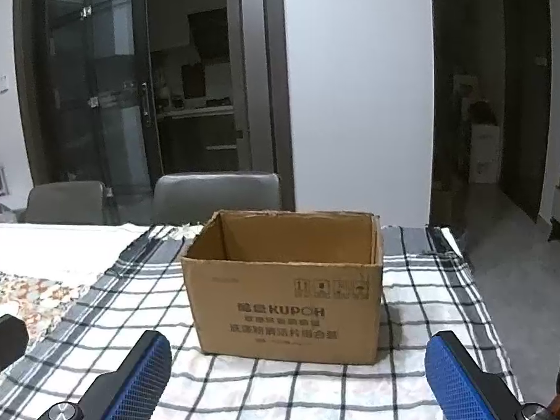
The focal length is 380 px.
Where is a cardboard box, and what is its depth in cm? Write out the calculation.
Location: (277, 286)
Edge pixels: (185, 286), (380, 288)
Apparent span = √((380 - 185)² + (288 - 286)²) = 195 px
Physical span ≈ 22.8 cm
Depth = focal length · physical span / apparent span = 380 · 22.8 / 195 = 44.4 cm
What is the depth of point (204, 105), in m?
3.742
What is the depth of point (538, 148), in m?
2.478
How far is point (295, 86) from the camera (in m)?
1.479
